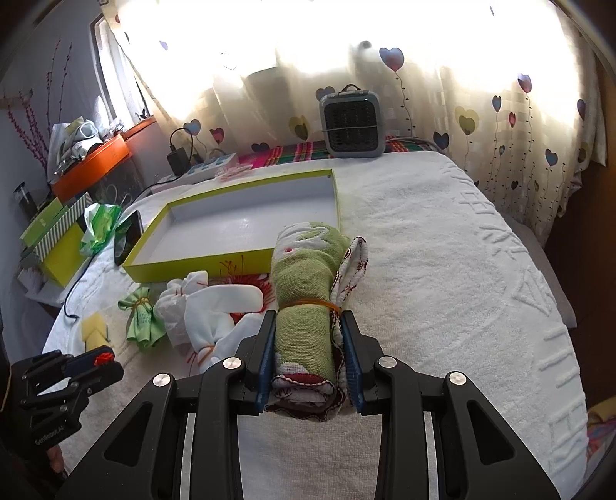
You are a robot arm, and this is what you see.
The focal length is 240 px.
camera range to the spot at [191, 286] (mm): 190
camera range to the spot at [389, 260] (mm): 218
camera range to the spot at [329, 134] (mm): 401
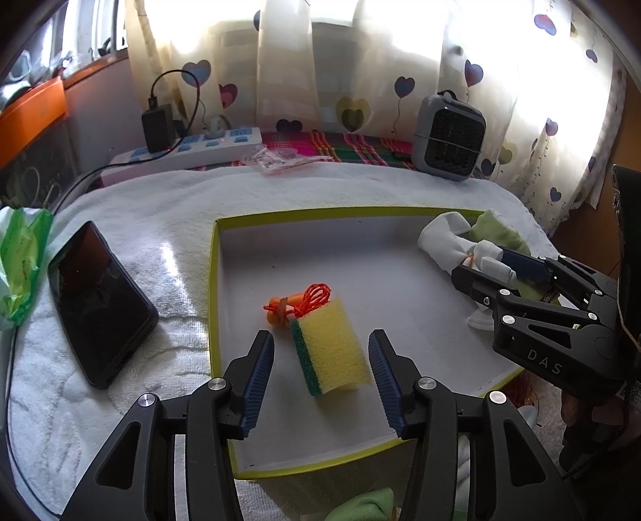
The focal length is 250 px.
camera range to the spot at [300, 134] (mm): 384
camera range to the spot at [202, 248] (mm): 175
camera range to the spot at [424, 254] (mm): 202
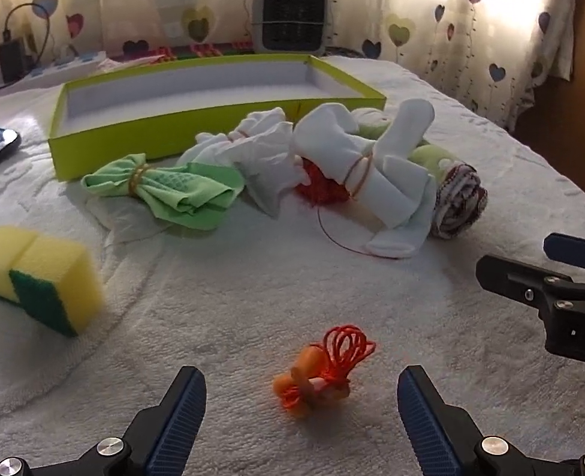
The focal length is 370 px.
camera range to the spot at [572, 166] (mm): 810
camera range to the spot at [462, 427] (mm): 75
camera range to the spot at [245, 4] (mm): 569
